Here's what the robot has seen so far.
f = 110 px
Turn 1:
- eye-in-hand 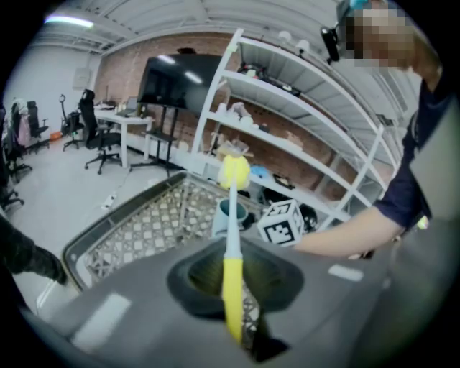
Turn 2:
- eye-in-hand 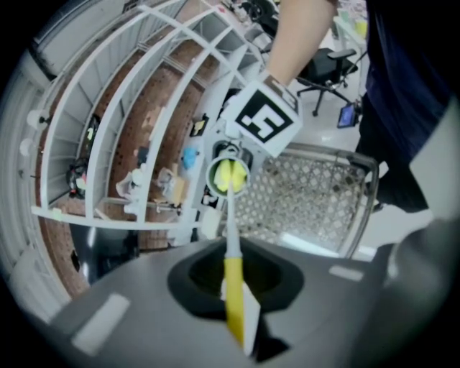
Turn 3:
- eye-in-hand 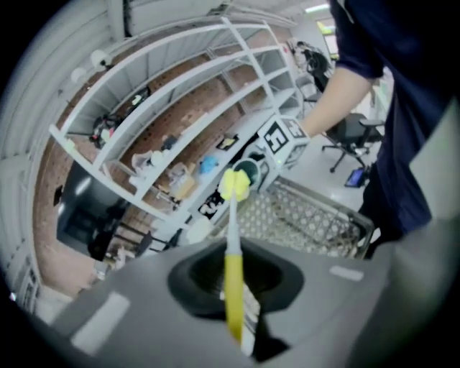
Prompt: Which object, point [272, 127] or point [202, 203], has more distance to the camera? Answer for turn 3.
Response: point [202, 203]

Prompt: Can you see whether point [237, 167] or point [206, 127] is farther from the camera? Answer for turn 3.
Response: point [206, 127]

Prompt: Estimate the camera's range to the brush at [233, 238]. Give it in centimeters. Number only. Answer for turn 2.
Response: 10.1

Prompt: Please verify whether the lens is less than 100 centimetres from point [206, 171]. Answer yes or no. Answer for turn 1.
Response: No.

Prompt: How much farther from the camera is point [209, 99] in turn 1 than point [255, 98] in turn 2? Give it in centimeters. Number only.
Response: 72.9

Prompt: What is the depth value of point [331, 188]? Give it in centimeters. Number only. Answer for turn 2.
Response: 31.1

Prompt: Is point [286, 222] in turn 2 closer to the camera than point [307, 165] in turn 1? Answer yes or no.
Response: Yes.

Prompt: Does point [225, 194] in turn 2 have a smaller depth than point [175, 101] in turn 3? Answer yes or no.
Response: Yes.

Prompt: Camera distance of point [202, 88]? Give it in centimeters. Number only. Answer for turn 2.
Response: 136.2

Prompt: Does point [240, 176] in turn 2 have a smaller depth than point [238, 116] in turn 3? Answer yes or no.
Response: Yes.

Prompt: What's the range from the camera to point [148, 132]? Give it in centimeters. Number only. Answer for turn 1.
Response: 115.4

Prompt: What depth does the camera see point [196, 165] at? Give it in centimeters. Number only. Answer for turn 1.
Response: 172.4

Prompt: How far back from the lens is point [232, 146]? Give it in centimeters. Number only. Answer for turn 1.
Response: 115.6

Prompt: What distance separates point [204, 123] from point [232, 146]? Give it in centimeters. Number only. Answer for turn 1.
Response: 38.9

